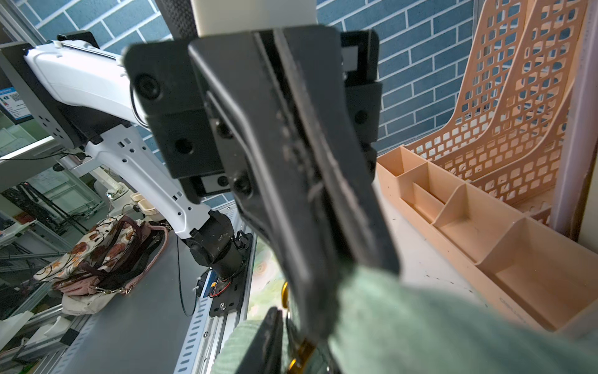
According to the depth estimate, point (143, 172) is three hundred thirty-one millimetres from the camera.
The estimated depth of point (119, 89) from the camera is two hundred fifty-one millimetres.
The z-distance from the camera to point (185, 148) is eighty-nine millimetres.
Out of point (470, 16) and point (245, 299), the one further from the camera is point (470, 16).
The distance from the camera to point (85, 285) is five hundred forty-six millimetres.
